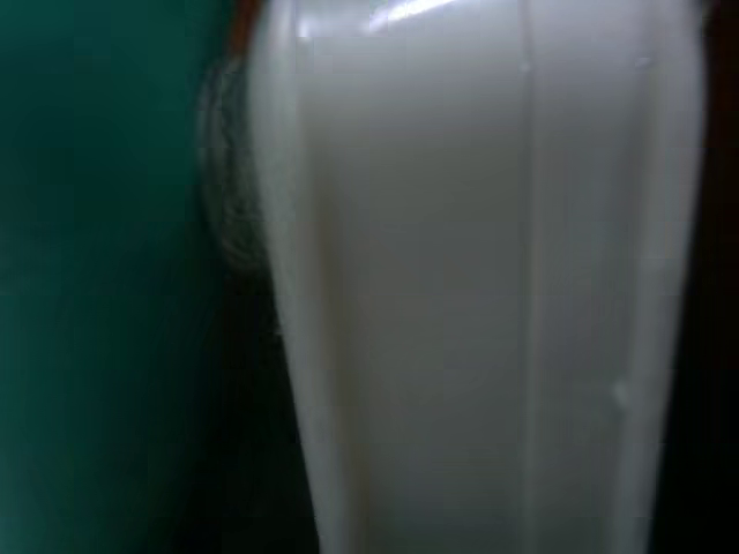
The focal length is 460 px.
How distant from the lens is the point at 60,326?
44 millimetres

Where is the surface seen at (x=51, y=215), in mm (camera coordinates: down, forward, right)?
(-6, 43, -30)

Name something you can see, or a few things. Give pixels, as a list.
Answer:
- white box (484,287)

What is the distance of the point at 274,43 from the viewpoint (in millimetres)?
52

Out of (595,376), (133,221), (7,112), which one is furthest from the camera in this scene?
(133,221)

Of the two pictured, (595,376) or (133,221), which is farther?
(133,221)

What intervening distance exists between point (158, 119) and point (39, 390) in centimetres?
3.0

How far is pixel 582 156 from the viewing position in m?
0.059

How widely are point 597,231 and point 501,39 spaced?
36 millimetres

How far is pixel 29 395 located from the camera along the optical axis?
4.2cm

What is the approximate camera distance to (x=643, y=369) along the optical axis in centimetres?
6.1

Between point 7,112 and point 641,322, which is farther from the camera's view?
point 641,322

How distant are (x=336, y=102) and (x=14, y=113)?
0.200 ft

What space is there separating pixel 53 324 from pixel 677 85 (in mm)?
72

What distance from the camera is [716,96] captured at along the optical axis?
5.4 centimetres

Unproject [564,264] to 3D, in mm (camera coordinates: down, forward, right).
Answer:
(-2, 62, 26)

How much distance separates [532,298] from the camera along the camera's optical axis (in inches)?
2.31

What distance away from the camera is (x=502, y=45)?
0.249ft
